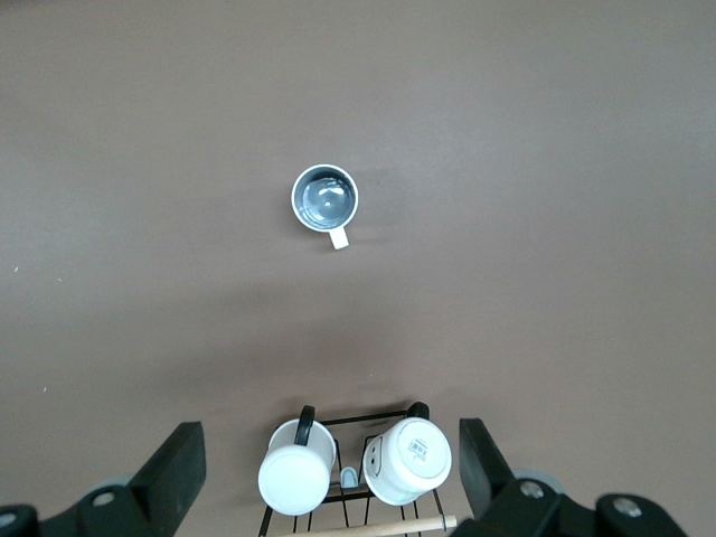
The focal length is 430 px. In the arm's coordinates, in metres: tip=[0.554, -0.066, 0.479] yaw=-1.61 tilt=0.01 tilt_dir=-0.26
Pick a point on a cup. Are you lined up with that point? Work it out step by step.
Cup: pixel (294, 474)
Where the gripper would land: (349, 277)
Error right in the picture ≈ -0.066 m
Error up in the picture ≈ -0.219 m
Picture right, in the arm's axes = (cos(yaw), sin(yaw)) = (cos(-1.61), sin(-1.61)) = (-0.039, -0.999)
Picture up, in the arm's axes = (-sin(yaw), cos(yaw)) = (0.999, -0.039)
Move = error right * picture right + error up * picture up = -0.066 * (-0.039, -0.999) + (-0.219) * (0.999, -0.039) = (-0.216, 0.074) m
Target = tip + move = (0.554, -0.066) + (-0.216, 0.074) = (0.338, 0.008) m
Distance to move = sqrt((-0.216)^2 + 0.074^2) = 0.228 m
Lined up (within 0.02 m)? 0.228 >= 0.02, so no
